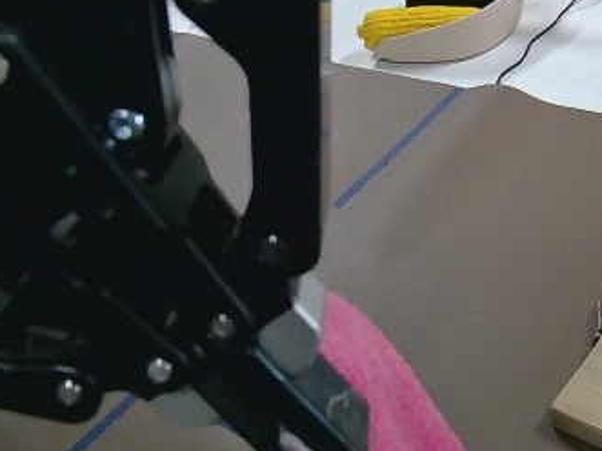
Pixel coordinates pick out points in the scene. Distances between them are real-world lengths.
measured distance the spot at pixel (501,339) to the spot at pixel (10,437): 13.1 inches
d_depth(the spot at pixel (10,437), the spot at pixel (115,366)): 15.7 inches
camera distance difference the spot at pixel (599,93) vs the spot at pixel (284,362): 28.9 inches
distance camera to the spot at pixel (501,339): 20.9 inches
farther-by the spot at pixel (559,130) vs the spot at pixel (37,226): 21.0 inches
